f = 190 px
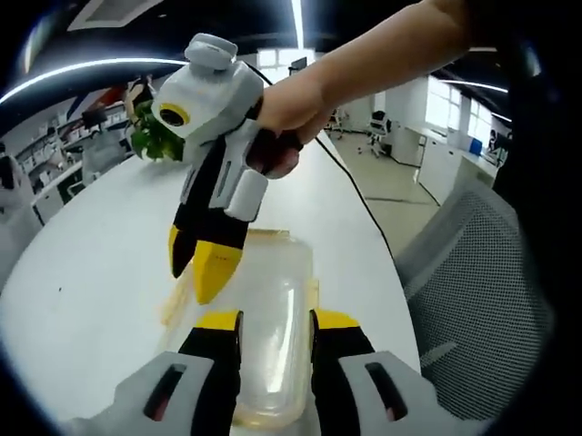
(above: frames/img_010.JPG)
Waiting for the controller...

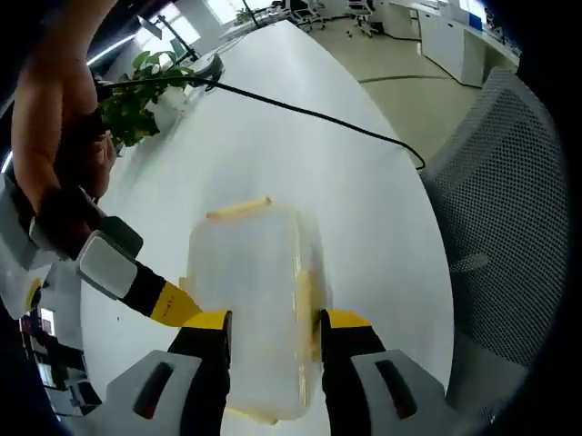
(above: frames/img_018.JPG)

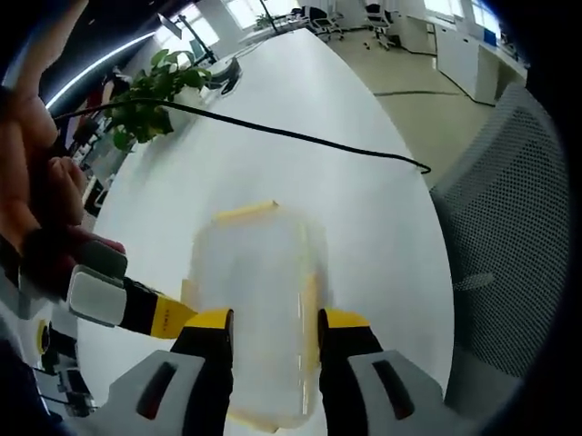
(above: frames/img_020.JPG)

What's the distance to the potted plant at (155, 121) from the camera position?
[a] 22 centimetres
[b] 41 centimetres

b

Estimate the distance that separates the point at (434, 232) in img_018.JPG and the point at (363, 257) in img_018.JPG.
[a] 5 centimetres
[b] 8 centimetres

b

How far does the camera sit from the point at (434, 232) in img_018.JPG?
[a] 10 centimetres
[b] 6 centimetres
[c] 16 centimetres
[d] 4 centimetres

c

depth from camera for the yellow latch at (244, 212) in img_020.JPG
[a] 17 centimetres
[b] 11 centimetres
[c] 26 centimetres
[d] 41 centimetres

c

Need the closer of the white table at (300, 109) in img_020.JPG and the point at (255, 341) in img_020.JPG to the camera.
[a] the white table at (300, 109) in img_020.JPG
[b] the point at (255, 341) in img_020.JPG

b

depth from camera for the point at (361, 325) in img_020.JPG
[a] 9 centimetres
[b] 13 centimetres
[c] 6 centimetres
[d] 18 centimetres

a

